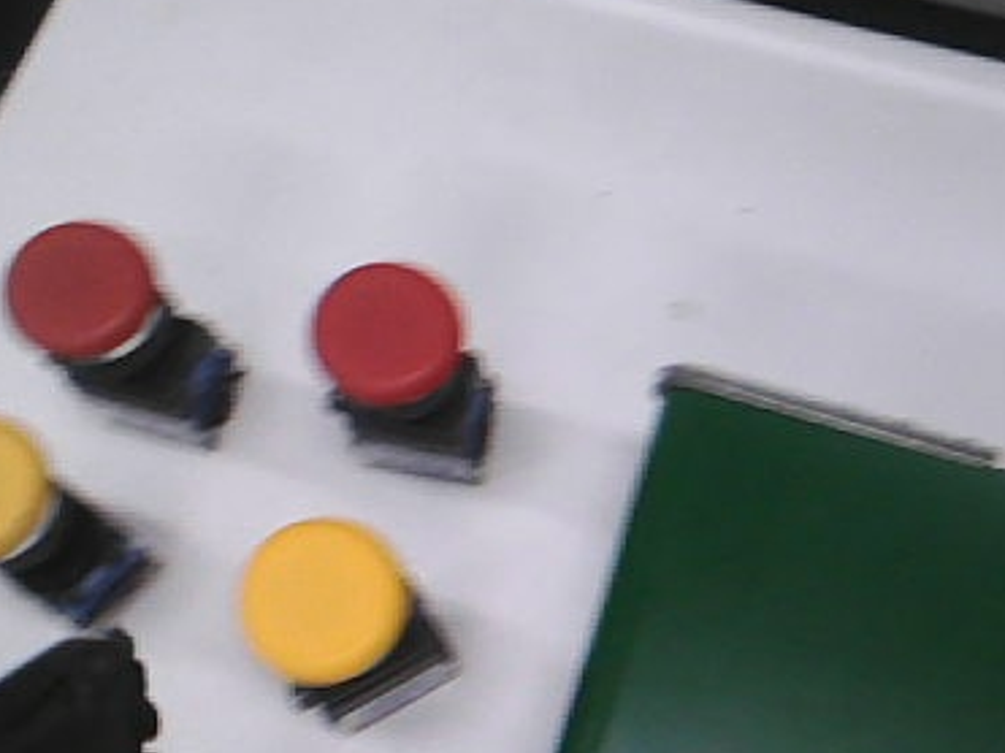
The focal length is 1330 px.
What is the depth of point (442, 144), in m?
0.42
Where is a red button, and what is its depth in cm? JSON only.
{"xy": [82, 291], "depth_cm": 32.4}
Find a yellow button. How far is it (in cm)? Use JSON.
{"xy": [323, 589], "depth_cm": 29.3}
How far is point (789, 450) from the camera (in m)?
0.31
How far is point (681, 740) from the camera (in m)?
0.29
